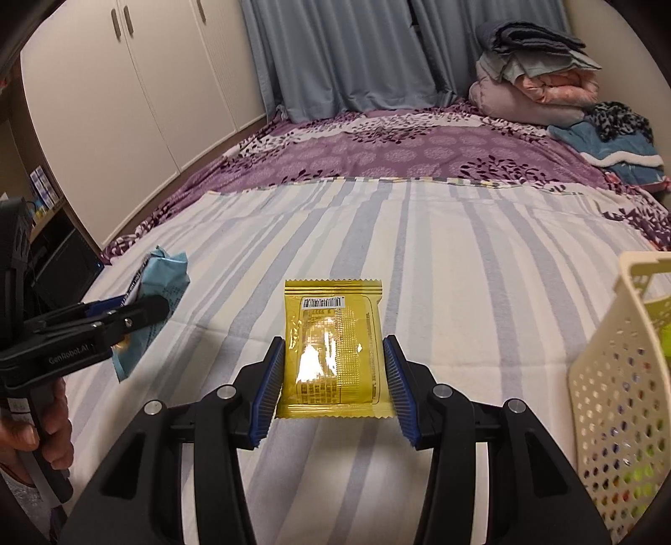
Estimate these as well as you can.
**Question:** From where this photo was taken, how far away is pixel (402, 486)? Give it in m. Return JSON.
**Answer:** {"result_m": 0.115}

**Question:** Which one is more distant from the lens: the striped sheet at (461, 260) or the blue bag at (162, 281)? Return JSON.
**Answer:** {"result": "striped sheet"}

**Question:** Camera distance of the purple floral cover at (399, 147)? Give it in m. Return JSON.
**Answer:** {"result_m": 0.723}

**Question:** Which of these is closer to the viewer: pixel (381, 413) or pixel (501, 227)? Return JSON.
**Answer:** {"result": "pixel (381, 413)"}

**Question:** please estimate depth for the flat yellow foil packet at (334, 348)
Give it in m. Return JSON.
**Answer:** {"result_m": 0.114}

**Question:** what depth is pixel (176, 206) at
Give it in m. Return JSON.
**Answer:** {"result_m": 0.770}

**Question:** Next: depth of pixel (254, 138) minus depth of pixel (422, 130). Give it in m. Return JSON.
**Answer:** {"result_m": 0.331}

